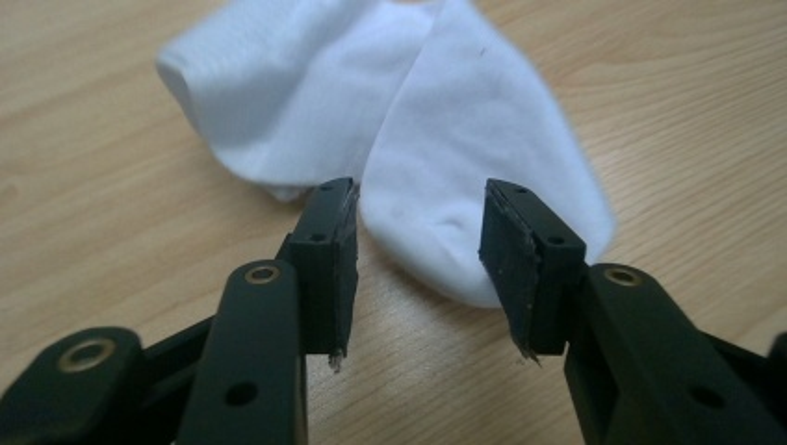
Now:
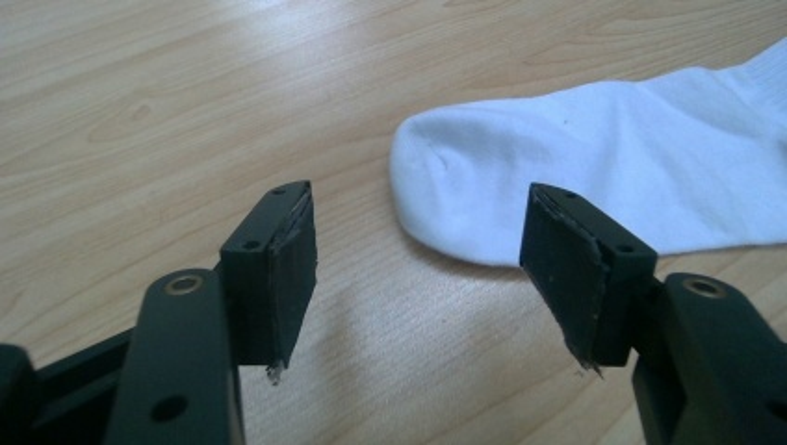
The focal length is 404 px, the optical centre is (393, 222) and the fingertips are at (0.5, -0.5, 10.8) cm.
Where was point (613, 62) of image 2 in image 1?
[586, 123]
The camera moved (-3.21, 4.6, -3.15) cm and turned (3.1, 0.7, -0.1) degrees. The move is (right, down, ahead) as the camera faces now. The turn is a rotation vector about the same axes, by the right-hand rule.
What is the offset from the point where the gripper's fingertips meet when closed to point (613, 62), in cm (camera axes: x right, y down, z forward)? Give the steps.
In image 1: (586, 123)
Lens distortion: small
Corrected for the turn = (586, 123) rotated by (-3.1, -0.7, 0.1) degrees = (578, 147)
Parallax in y = 147 − 62 = 85 px
Pixels from centre = 147 − 222 = -75 px
Depth = (focal length × move down − pixels from centre × move ahead) ÷ parallax = (404 × 4.6 − (-75) × (-3.15)) ÷ 85 = (1858.4 − 236.25) ÷ 85 = 1622.15 ÷ 85 = 19.1 cm
Right of the camera ≈ 10.5 cm
Down from the camera ≈ -7.7 cm
Offset = (right, down, depth) − fingertips = (10.5, -7.7, 19.1) − (0.5, -0.5, 10.8) = (10.0, -7.2, 8.3) cm
Between the fingers? no
